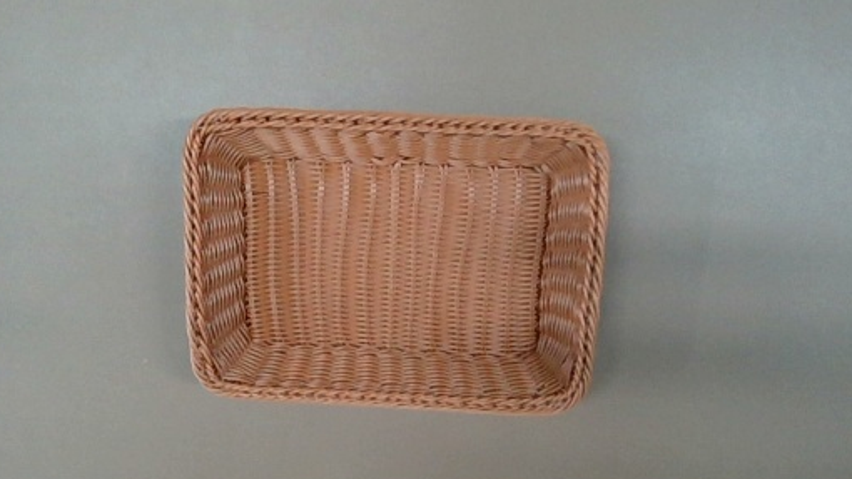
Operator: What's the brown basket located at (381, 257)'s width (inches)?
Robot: 9.6 inches
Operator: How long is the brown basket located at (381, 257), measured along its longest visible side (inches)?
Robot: 13.6 inches
